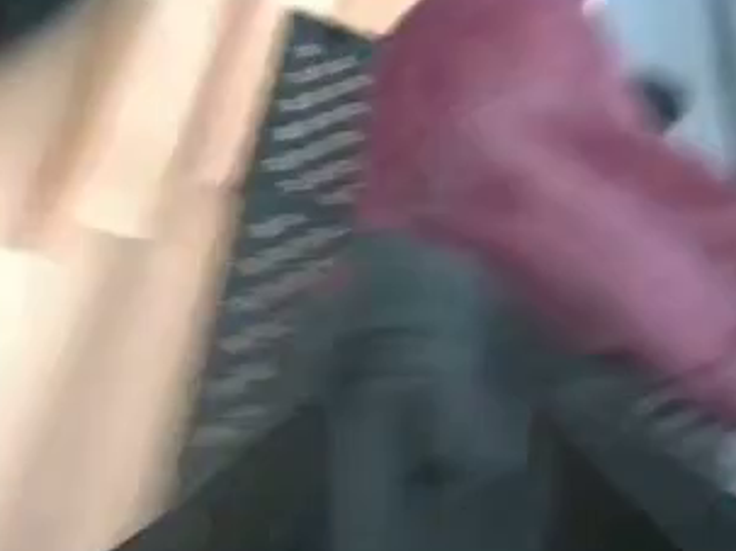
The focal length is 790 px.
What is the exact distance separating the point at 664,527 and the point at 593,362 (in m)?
0.165

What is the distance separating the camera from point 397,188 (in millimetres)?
279

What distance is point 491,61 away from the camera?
0.311 m

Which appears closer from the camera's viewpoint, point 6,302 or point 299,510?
point 299,510

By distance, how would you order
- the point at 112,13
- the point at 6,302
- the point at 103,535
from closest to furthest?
the point at 103,535
the point at 6,302
the point at 112,13

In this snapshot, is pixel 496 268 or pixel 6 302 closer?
pixel 496 268

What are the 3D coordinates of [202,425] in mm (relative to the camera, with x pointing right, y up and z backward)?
(-52, -48, -249)

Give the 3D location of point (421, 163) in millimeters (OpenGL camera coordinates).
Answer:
(18, 38, -271)

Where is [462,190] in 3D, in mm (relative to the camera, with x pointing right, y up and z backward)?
(30, 26, -245)

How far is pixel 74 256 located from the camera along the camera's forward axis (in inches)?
16.09

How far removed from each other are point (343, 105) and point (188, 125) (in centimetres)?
17.0

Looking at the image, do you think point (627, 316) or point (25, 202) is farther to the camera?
point (25, 202)

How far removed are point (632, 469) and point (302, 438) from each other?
0.115 feet

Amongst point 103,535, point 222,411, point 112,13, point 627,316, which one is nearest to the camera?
point 627,316

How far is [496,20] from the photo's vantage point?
326mm

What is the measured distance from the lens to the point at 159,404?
1.267 ft

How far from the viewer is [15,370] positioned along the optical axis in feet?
1.217

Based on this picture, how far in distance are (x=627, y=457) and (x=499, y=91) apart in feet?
0.750

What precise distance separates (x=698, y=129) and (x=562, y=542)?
222.0 cm

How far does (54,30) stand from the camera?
0.472m

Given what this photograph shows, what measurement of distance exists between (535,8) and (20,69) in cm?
29.5

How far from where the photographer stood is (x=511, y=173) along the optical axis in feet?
0.803

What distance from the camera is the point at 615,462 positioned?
82 mm
